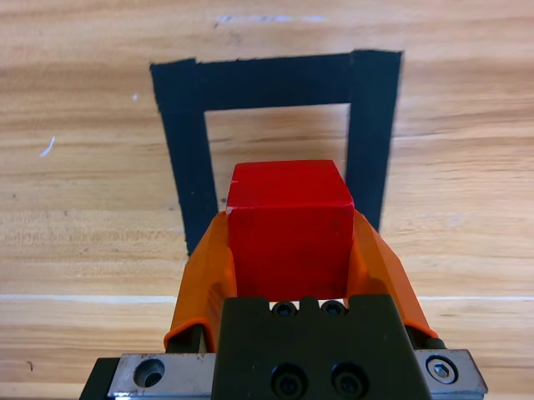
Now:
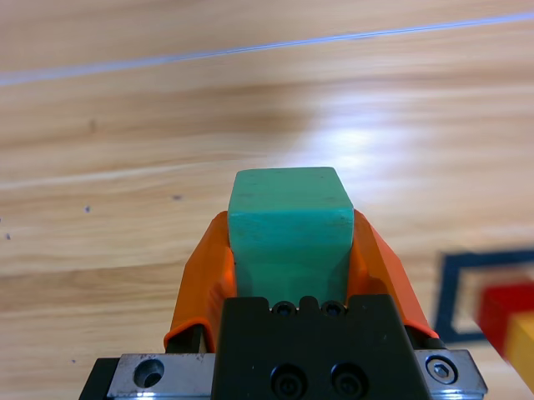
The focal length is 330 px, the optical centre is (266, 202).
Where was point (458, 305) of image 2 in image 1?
[210, 178]
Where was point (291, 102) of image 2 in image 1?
out of view
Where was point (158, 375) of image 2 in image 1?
on the gripper
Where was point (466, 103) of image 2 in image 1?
out of view
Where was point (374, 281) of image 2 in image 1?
on the gripper
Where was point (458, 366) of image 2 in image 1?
on the gripper
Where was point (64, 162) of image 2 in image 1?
out of view
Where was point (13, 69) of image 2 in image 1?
out of view
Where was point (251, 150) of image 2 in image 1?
out of view
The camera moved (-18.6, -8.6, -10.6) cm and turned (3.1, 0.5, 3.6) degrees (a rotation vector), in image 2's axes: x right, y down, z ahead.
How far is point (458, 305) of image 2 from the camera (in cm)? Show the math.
Match in image 1: (210, 178)
Lens distortion: small
Corrected for the turn = (210, 178) rotated by (-3.1, -0.5, -3.6) degrees = (206, 200)
Parallax in x = 206 − 458 = -252 px
Pixels from centre = 206 − 266 = -60 px
Depth = (focal length × move right − pixels from centre × move ahead) / parallax = (330 × (-18.6) − (-60) × (-10.6)) / (-252) = (-6138 − 636) / (-252) = -6774 / (-252) = 26.9 cm
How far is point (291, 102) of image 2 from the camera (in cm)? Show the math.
Match in image 1: out of view, so can't triangulate
Estimated depth ≈ 20.0 cm
